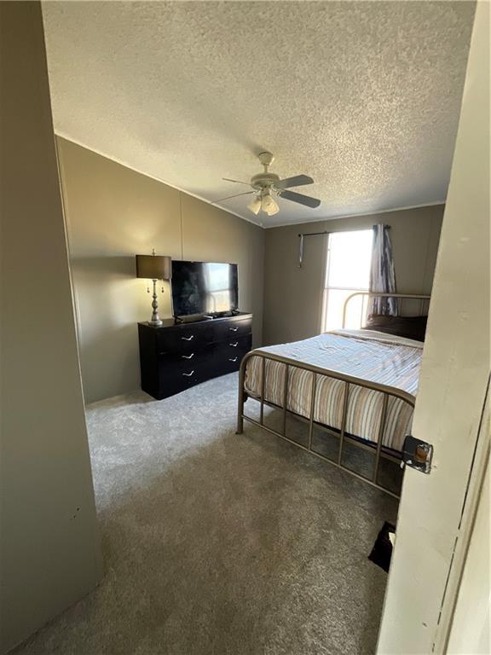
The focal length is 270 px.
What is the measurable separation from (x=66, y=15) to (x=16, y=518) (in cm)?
227

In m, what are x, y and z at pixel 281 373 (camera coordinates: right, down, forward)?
(0.29, 0.37, 2.17)

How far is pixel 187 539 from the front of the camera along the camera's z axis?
4.77ft

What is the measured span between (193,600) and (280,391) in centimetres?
132

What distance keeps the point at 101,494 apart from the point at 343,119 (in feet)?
9.69

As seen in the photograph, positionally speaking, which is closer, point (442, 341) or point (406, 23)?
point (442, 341)

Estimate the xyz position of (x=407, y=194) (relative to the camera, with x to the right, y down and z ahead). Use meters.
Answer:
(1.80, -1.48, 2.99)

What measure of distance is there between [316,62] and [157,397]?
10.1 feet

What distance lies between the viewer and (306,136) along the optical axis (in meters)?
2.02

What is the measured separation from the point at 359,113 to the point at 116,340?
9.97 ft

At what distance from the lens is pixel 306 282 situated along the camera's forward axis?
4.39 metres

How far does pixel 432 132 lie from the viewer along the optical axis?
1.84 metres

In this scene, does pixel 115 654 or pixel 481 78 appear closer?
pixel 481 78

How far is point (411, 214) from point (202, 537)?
397 cm

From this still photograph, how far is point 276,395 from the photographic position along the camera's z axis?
2.22 metres

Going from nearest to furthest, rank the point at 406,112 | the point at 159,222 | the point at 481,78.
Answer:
the point at 481,78, the point at 406,112, the point at 159,222

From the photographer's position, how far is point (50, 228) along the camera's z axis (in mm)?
893

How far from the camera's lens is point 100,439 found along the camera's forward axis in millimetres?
2355

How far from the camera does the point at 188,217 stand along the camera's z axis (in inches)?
141

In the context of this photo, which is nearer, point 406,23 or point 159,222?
point 406,23

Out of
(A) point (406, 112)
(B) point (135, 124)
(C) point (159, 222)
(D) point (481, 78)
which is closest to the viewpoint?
(D) point (481, 78)

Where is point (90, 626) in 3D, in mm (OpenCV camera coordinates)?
(-630, 1218, 1095)

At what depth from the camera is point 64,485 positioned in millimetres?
1064
